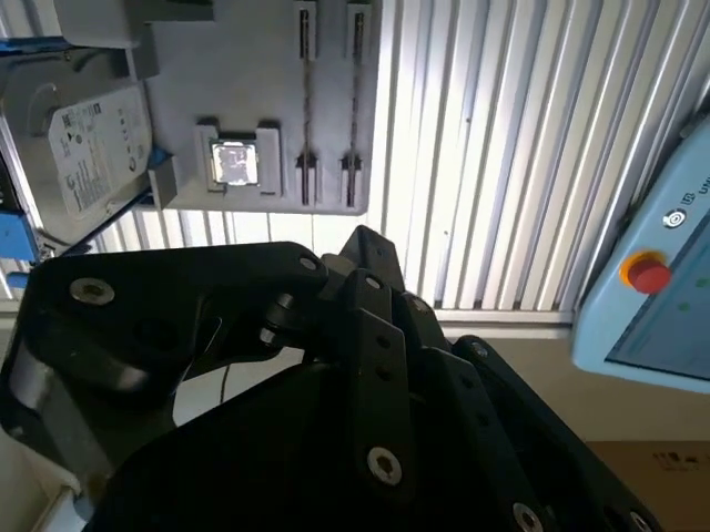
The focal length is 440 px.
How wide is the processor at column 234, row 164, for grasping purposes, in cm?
3 centimeters
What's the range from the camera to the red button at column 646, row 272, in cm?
36 centimeters
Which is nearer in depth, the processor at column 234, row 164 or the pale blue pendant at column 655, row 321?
The processor
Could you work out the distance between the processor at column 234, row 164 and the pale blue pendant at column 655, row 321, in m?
0.40 meters
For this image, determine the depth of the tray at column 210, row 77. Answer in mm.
319 millimeters
